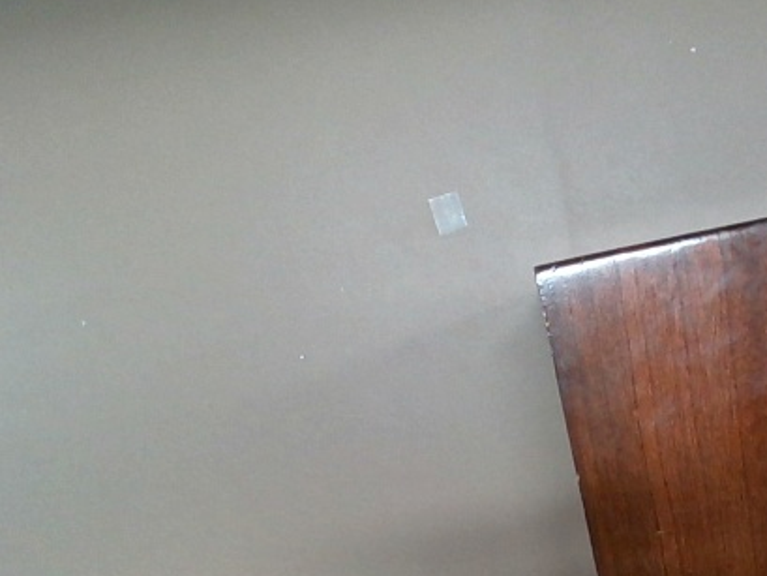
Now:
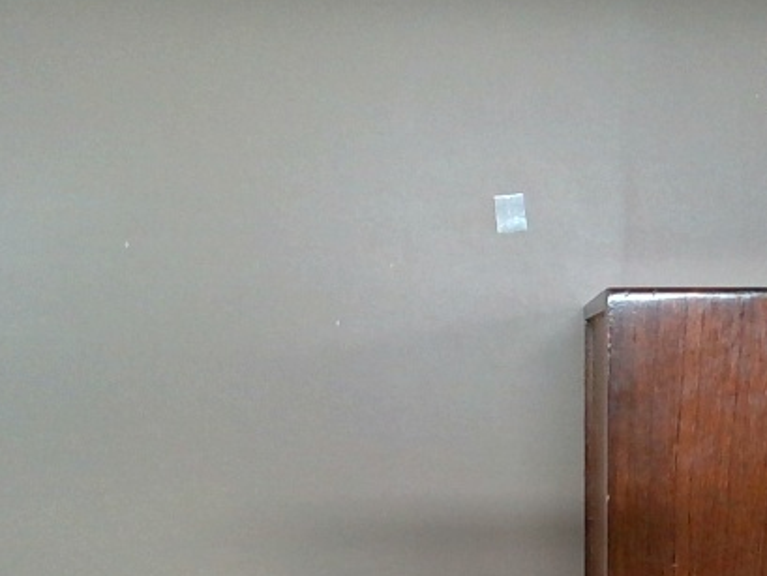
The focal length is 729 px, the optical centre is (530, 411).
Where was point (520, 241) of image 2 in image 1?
[463, 238]
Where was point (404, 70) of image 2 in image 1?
[314, 94]
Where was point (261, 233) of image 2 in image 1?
[210, 284]
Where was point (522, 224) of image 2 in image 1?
[462, 221]
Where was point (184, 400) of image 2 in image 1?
[171, 462]
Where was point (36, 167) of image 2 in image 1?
out of view
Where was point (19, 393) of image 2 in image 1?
[13, 487]
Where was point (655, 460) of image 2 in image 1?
[618, 431]
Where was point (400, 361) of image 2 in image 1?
[370, 381]
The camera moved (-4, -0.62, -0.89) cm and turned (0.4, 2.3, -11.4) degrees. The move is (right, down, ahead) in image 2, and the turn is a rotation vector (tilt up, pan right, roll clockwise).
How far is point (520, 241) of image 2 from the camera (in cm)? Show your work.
In image 1: (463, 238)
Lens distortion: small
Without the rotation = (463, 238) rotated by (-0.4, -2.3, 11.4) degrees = (469, 230)
Shift in x = 469 - 520 = -51 px
Pixels from centre = 469 - 530 = -61 px
Depth = (focal length × move right - pixels from centre × move ahead) / shift = (729 × (-4) - (-61) × (-0.89)) / (-51) = (-2916 - 54.29) / (-51) = -2970.29 / (-51) = 58.2 cm
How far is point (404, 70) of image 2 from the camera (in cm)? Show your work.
In image 1: (314, 94)
Lens distortion: small
Without the rotation = (314, 94) rotated by (-0.4, -2.3, 11.4) degrees = (350, 57)
Shift in x = 350 - 404 = -54 px
Pixels from centre = 350 - 530 = -180 px
Depth = (focal length × move right - pixels from centre × move ahead) / shift = (729 × (-4) - (-180) × (-0.89)) / (-54) = (-2916 - 160.2) / (-54) = -3076.2 / (-54) = 57.0 cm
